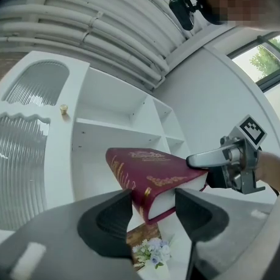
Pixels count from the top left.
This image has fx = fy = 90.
greater camera distance (the book located at (149, 177), pixel (129, 81)) ... Pixel (129, 81)
greater camera distance (pixel (234, 116), pixel (89, 133)) ... Pixel (234, 116)
greater camera distance (pixel (106, 75), pixel (67, 163)) ... Pixel (106, 75)
greater camera distance (pixel (205, 154), pixel (147, 58)) ... Pixel (147, 58)
